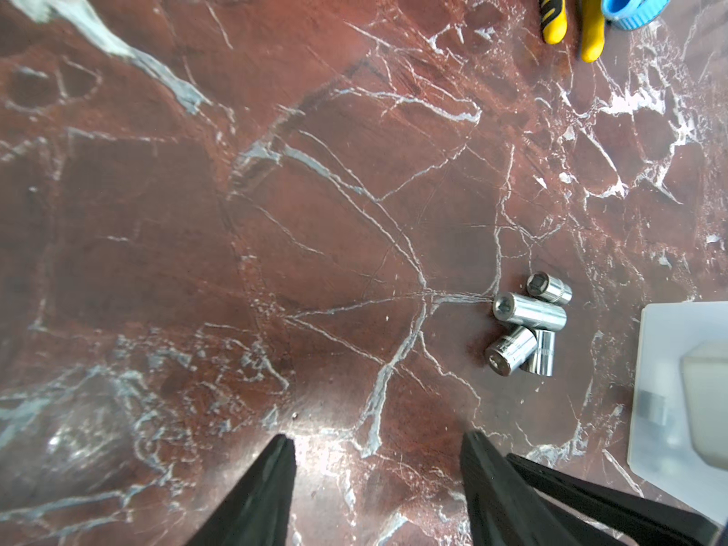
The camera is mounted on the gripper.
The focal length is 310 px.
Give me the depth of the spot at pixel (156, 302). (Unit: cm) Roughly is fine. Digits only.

12

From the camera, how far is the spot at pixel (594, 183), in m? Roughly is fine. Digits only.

0.23

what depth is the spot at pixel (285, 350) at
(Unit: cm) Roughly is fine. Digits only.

13

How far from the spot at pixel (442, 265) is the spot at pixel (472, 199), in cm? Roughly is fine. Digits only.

4

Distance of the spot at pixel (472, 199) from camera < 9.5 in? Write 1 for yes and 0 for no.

1

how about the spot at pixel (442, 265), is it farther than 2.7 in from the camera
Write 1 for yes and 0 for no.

1

